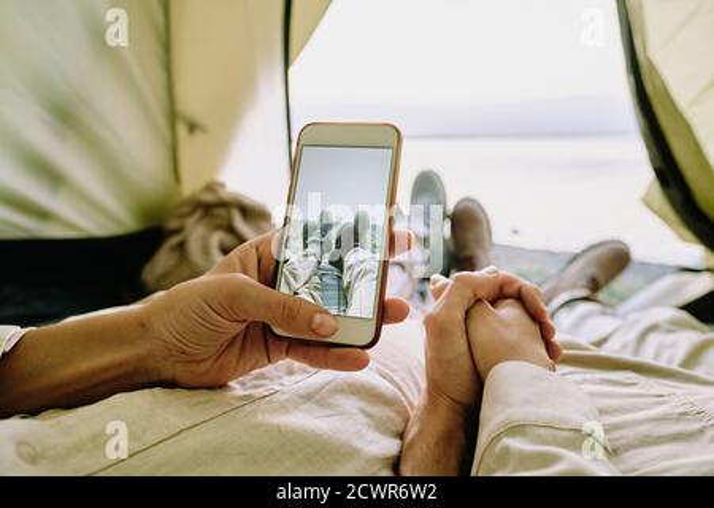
### Depth of the smartphone at column 341, row 224 from the viewer? [meters]
Along the camera's viewing axis, the smartphone at column 341, row 224 is 0.503 metres out.

### what is distance of pixel column 324, row 291 to the camera
[meters]
Pixel column 324, row 291 appears at a camera distance of 0.492 metres.

### Give the 3D distance separating the smartphone at column 341, row 224 and pixel column 684, row 42. [meters]
distance from the smartphone at column 341, row 224 to pixel column 684, row 42 is roughly 0.438 metres

### what depth is pixel column 684, row 42 at
[meters]
In camera coordinates, pixel column 684, row 42 has a depth of 0.749 metres.

### Camera-to-pixel column 189, row 313 range? [meters]
Measured from the camera, pixel column 189, row 313 is 0.476 metres away.

### Estimate the true distance between pixel column 324, row 291 and pixel column 161, row 356. [meters]
The distance separating pixel column 324, row 291 and pixel column 161, row 356 is roughly 0.109 metres.

### how far away is pixel column 161, row 356 from the camera in this shot
[meters]
The depth of pixel column 161, row 356 is 0.495 metres.

